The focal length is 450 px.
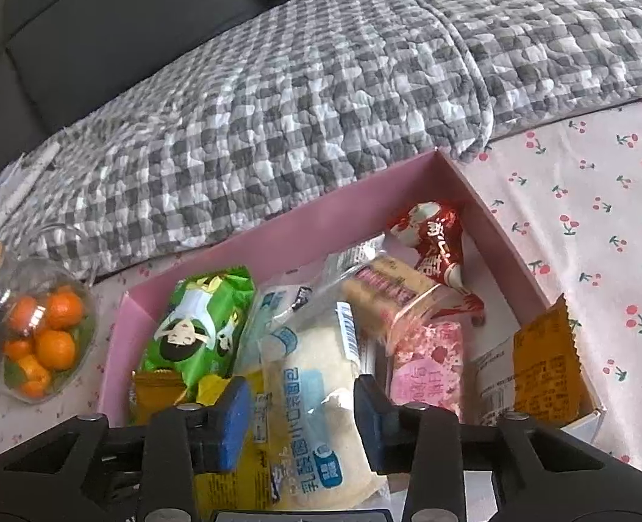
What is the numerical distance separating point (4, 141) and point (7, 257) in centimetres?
78.0

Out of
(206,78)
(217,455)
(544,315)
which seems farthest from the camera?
(206,78)

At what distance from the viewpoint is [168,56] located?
765mm

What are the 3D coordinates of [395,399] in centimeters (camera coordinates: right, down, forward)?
(3.4, 6.2, 19.6)

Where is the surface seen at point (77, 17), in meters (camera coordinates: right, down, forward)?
(-0.497, -0.511, 0.749)

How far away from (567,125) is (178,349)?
0.308 meters

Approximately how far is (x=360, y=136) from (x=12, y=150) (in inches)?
38.00

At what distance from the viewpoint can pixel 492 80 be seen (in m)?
0.309

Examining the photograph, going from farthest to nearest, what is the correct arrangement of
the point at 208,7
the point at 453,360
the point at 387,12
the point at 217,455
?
1. the point at 208,7
2. the point at 387,12
3. the point at 453,360
4. the point at 217,455

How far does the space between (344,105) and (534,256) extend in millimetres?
184

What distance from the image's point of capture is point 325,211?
11.88 inches

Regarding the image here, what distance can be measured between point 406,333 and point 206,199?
225 millimetres

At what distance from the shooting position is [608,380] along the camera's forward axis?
0.183m

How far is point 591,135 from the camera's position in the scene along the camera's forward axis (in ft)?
0.923

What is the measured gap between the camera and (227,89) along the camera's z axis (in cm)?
43.6

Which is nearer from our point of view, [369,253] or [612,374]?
[612,374]

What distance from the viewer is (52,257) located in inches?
16.86

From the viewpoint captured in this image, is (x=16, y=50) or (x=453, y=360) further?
(x=16, y=50)

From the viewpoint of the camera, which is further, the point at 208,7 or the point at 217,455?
the point at 208,7

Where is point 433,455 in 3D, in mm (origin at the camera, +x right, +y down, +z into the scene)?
(20, 34, 74)

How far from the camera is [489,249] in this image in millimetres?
241

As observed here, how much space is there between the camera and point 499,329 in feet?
0.748

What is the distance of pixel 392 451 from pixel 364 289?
0.420 ft
